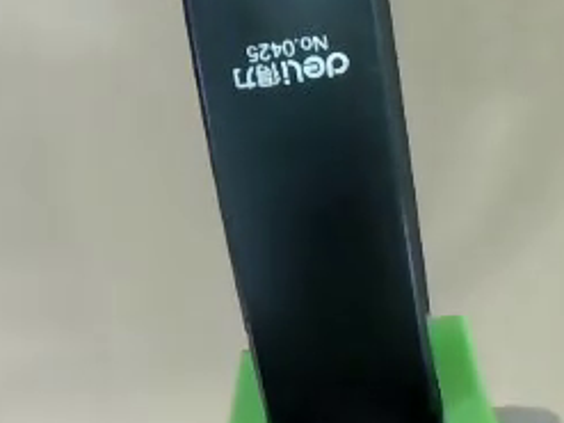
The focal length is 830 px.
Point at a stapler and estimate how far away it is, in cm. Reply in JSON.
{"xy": [311, 245], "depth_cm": 11.9}
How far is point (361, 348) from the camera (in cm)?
12.3
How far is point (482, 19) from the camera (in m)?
0.234
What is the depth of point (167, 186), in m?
0.256
